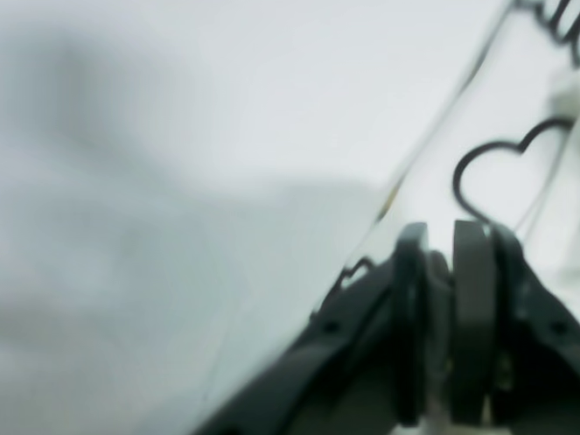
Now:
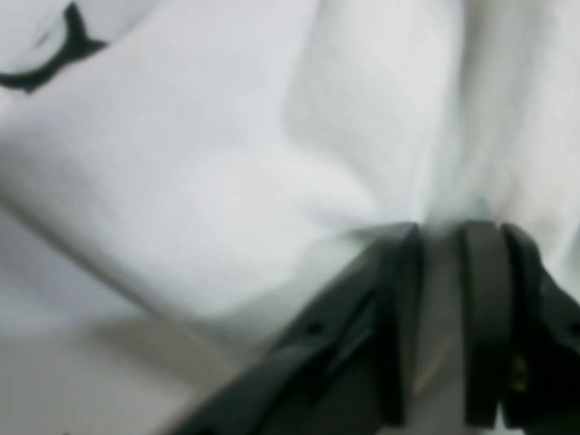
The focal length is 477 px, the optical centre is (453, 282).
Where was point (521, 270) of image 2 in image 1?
on the gripper
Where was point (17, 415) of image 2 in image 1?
out of view
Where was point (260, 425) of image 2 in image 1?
on the gripper
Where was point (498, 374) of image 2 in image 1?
on the gripper
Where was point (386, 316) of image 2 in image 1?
on the gripper
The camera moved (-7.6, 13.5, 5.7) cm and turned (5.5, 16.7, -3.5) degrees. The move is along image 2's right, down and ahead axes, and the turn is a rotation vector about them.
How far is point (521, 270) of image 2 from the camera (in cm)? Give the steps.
Same point in image 1: it moves with the camera, so can't triangulate
Depth by eye ≈ 9.4 cm
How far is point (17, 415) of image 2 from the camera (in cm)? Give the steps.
Same point in image 1: out of view, so can't triangulate
Depth by eye ≈ 9.9 cm
